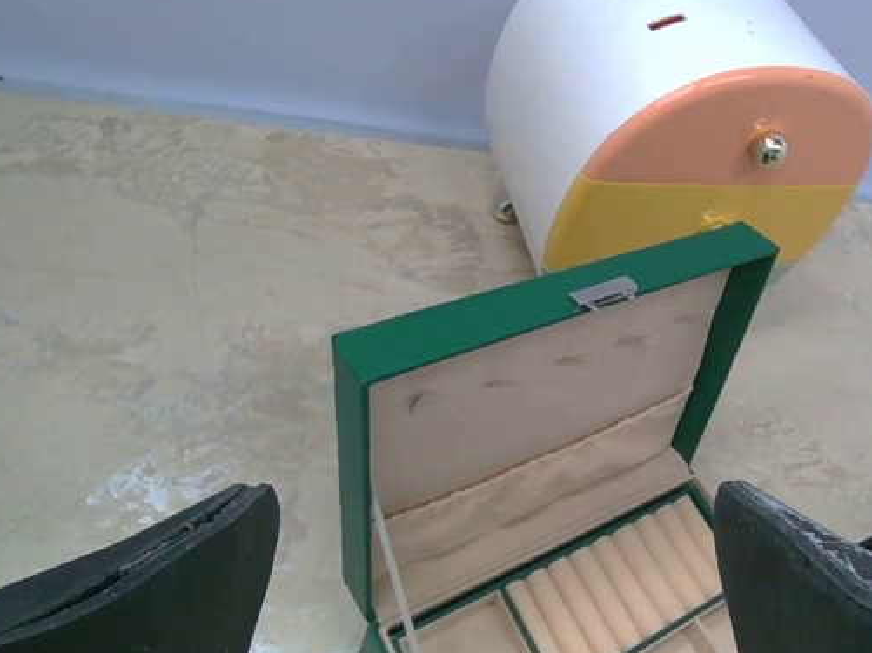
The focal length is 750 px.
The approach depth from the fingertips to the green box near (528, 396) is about 15.5 centimetres.
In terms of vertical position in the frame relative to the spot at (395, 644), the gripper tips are further up.
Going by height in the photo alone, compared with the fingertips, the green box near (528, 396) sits higher.
